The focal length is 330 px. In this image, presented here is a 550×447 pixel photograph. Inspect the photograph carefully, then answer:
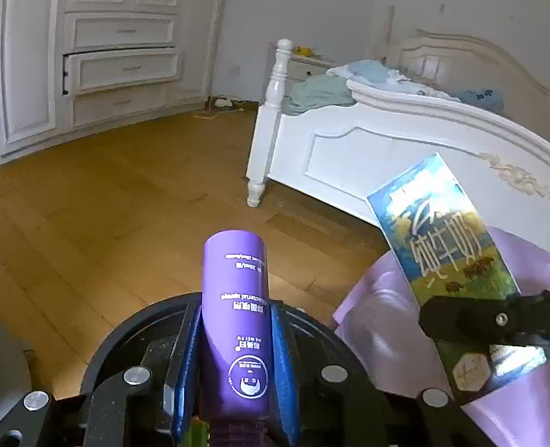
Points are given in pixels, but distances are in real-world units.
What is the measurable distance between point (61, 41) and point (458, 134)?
1.86 meters

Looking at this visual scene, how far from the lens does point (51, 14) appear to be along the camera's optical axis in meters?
1.16

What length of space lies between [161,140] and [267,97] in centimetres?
92.0

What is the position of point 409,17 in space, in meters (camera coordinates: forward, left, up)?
(2.494, -1.305, 1.886)

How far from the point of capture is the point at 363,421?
0.205 ft

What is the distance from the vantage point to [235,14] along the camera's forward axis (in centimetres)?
237.6

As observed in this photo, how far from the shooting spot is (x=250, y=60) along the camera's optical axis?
2.65m

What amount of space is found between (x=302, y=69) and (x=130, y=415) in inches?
104.26

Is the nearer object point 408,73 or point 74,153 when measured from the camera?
point 74,153

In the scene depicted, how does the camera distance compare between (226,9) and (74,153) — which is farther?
(226,9)

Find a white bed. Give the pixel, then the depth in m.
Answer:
(406, 140), 1.070 m

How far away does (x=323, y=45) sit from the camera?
271.2 cm

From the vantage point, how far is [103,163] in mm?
1494

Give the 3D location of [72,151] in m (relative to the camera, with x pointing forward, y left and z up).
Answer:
(1.541, 1.081, 0.400)

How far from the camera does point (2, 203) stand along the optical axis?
105.4 centimetres

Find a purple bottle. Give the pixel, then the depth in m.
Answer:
(237, 319), 0.104 m

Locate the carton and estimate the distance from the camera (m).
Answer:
(444, 248), 0.157 m

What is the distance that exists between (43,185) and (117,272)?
2.299 feet

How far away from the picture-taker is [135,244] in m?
1.07

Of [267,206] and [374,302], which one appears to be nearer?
[374,302]

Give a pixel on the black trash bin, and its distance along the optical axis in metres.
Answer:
(114,357), 0.270 metres
